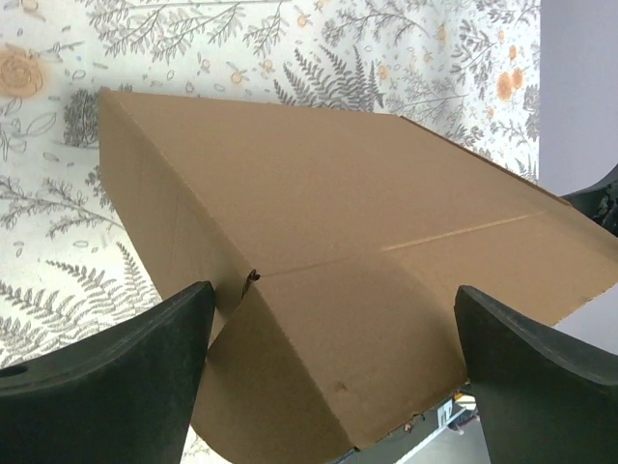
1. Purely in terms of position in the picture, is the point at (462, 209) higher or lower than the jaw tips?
higher
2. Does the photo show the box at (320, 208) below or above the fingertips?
above
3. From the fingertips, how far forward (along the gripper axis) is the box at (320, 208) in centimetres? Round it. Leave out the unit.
5
